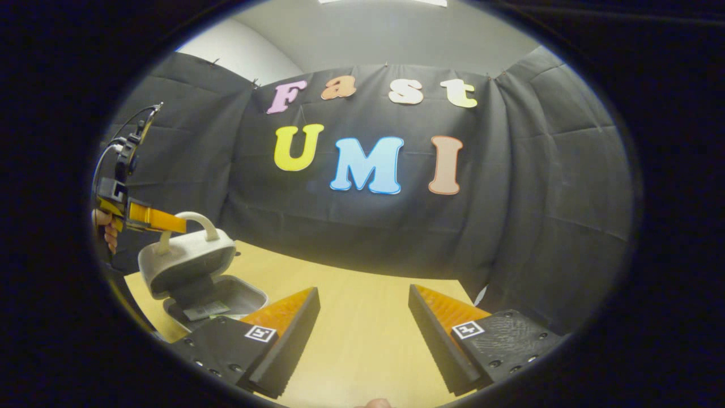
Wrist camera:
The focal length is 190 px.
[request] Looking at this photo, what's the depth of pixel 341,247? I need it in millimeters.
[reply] 857 millimeters
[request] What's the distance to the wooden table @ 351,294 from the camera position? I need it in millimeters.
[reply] 545 millimeters
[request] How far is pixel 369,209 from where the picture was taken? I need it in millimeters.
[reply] 821 millimeters
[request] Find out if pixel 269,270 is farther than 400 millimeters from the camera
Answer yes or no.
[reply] yes
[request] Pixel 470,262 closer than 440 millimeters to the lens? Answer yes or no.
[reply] no
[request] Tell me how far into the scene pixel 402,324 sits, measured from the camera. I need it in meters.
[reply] 0.399 meters
